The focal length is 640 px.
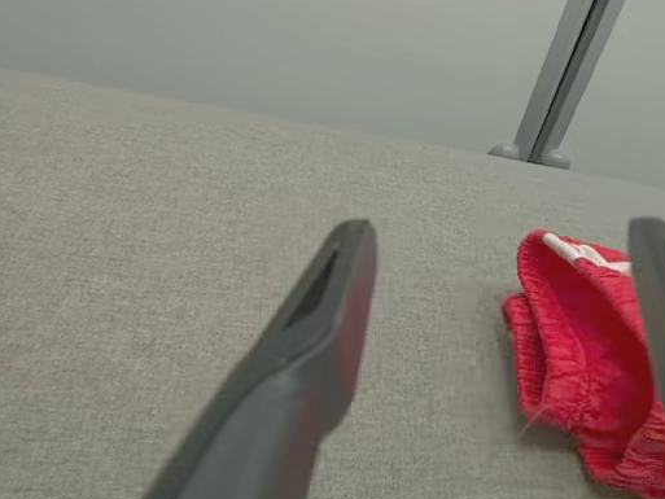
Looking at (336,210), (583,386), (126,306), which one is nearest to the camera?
(583,386)

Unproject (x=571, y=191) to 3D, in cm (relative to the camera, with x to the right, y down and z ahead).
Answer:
(16.3, -4.0, 42.2)

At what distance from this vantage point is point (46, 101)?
0.404 m

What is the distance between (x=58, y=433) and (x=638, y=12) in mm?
665

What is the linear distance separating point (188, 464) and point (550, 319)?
0.208 metres

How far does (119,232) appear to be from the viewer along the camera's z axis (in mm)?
311

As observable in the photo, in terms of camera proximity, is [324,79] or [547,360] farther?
[324,79]

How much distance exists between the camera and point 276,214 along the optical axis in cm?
34.0

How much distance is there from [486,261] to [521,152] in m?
0.464

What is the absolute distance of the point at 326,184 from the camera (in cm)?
37.2

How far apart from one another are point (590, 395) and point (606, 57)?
0.566m

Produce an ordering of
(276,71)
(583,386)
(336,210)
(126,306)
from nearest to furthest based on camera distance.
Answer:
1. (583,386)
2. (126,306)
3. (336,210)
4. (276,71)

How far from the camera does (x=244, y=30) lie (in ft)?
2.179

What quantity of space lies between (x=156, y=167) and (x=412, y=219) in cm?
13.3

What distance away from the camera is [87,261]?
294 mm

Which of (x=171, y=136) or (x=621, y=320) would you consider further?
(x=171, y=136)

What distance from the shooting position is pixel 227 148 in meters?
0.389

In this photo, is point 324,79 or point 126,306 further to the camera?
point 324,79

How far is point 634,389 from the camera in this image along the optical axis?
0.230m

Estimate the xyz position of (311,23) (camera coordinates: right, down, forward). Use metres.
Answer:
(-0.022, -0.228, 0.656)

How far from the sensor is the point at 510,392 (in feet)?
0.862

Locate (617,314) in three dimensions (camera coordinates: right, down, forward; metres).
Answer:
(0.113, 0.028, 0.241)

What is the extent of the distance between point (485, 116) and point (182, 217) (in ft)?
1.577
